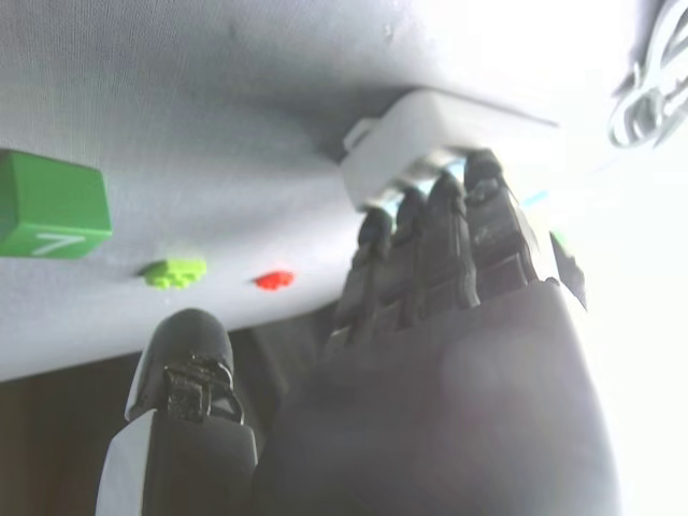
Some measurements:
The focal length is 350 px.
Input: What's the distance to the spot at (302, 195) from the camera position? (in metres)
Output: 0.215 m
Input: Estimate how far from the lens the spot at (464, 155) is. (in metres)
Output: 0.139 m
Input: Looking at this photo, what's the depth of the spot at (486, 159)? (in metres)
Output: 0.130 m
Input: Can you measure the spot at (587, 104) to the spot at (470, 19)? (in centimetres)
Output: 13.7 cm
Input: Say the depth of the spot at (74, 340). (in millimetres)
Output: 370 mm
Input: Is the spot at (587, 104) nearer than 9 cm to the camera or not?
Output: no
